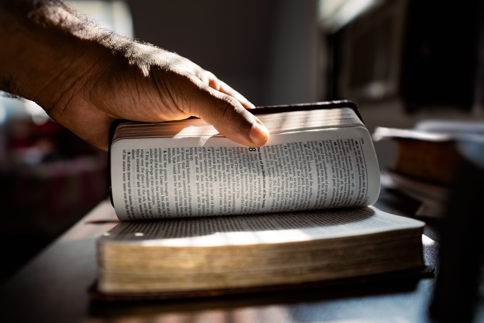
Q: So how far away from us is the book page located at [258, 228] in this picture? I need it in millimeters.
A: ~281 mm
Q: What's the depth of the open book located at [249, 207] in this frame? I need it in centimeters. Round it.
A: ~32 cm
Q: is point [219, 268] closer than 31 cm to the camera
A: yep
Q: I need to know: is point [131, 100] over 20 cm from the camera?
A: yep
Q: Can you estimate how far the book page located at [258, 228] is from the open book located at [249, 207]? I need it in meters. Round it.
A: ~0.04 m
